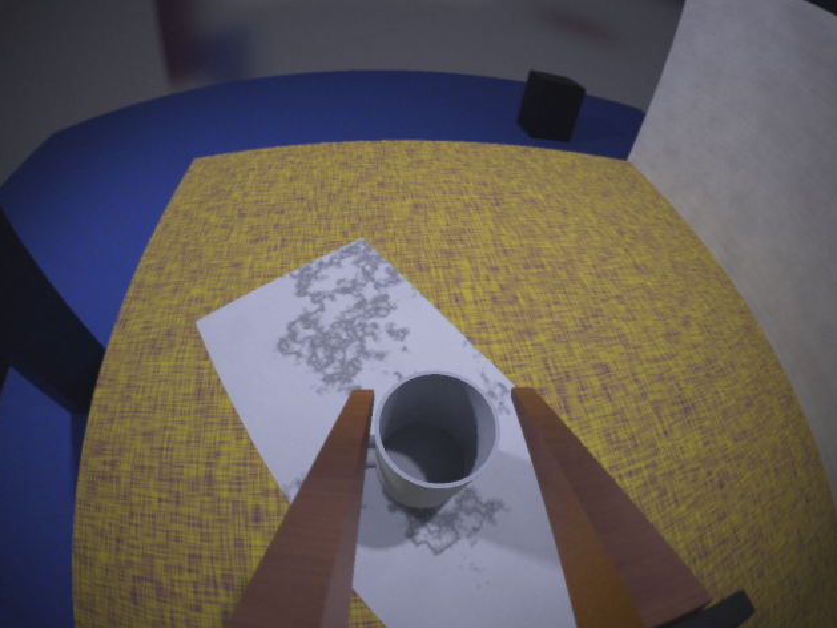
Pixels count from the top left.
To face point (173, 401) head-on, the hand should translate 0.249 m to the left and 0.126 m down.
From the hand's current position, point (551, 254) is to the right.
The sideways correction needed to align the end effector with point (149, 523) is 0.244 m to the left.
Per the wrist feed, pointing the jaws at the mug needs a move down.
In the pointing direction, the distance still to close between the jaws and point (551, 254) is 0.382 m.
